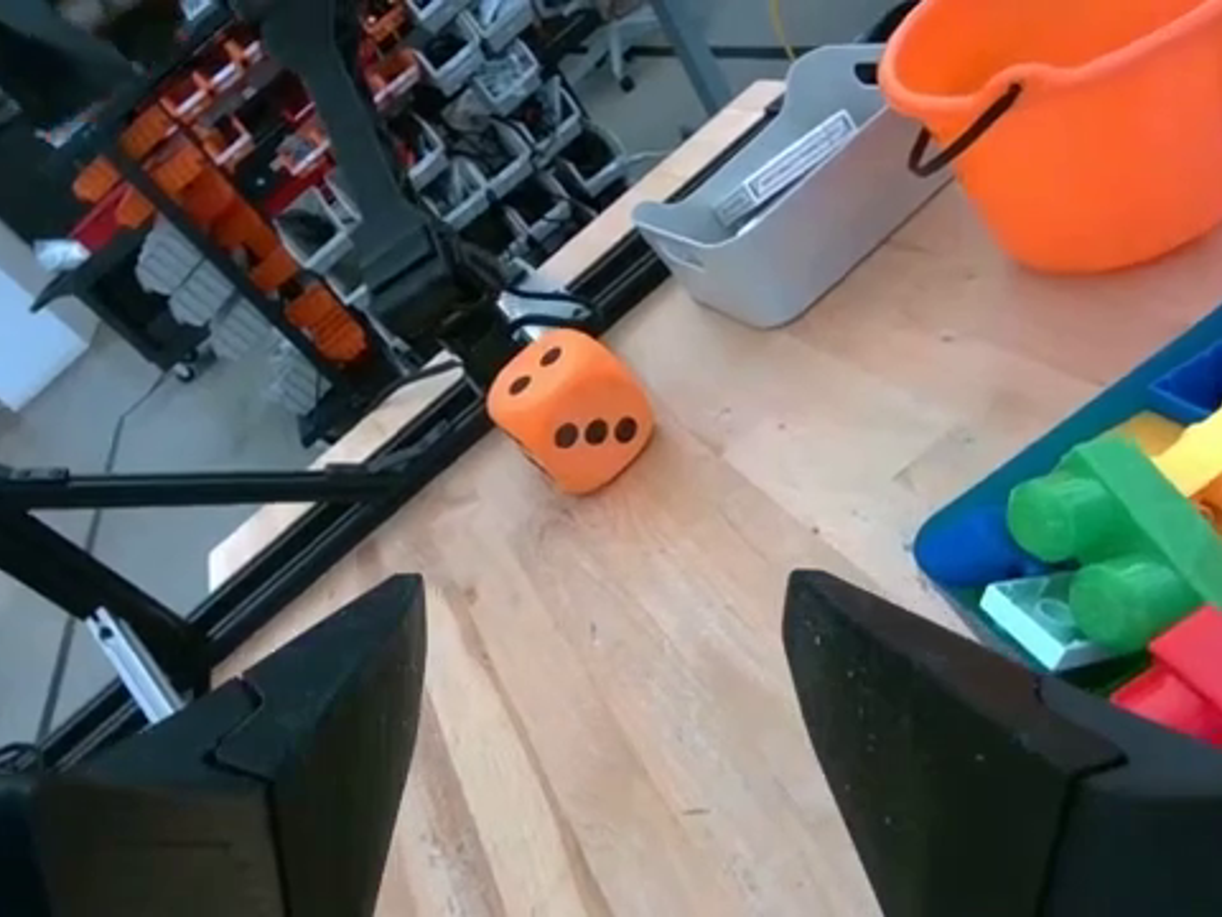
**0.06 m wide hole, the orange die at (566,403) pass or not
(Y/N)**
N

